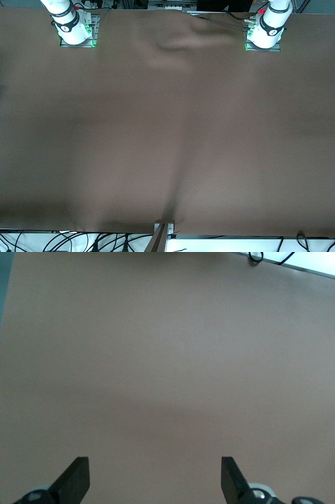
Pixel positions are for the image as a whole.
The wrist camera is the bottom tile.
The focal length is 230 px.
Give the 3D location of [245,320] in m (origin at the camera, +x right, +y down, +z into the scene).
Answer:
(0.210, -0.156, 0.604)

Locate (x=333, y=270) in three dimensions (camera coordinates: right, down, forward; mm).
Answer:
(452, -291, 600)

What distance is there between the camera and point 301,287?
601 mm

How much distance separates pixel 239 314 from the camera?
0.603m

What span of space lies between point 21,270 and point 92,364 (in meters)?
0.308

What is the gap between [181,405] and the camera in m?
0.615

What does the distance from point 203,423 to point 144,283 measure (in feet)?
1.342

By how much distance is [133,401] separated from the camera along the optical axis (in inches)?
24.14

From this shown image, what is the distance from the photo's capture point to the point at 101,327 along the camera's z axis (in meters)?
0.602

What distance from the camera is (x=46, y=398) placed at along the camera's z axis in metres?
0.611

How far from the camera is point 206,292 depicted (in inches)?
23.58

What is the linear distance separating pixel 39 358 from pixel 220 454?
55.7 cm

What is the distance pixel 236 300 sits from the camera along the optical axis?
601mm

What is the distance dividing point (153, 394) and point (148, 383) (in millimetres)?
31
